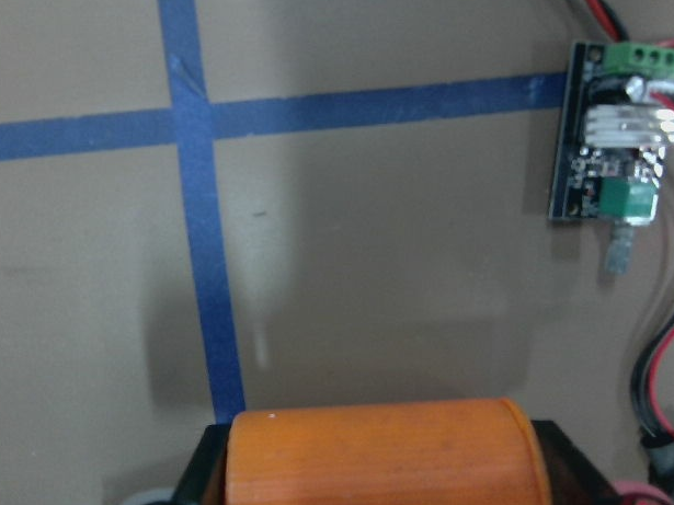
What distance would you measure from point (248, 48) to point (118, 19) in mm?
36

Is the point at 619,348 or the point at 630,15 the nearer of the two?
the point at 630,15

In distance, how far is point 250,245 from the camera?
15.3 cm

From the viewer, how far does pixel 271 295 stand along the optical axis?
0.157 metres

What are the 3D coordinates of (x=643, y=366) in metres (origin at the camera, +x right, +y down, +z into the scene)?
(0.102, 0.038, 0.169)

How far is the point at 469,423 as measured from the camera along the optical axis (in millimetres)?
131

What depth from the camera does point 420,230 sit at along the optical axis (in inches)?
6.17

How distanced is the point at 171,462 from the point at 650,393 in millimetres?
160

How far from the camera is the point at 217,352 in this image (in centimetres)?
15.9

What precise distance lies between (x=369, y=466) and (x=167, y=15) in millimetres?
130

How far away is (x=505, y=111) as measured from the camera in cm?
15.2

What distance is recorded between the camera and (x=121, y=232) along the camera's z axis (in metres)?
0.150

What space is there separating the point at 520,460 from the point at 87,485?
0.439 feet

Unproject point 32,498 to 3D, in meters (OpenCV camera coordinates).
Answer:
(-0.098, 0.080, 0.163)

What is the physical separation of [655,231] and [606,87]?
0.053 metres

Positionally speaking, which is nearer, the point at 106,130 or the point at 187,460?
the point at 106,130

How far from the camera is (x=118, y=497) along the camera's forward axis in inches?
6.49

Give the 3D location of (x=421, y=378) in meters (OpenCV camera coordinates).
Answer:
(0.028, 0.041, 0.166)

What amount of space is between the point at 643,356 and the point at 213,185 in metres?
0.151

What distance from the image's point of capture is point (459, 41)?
0.147m
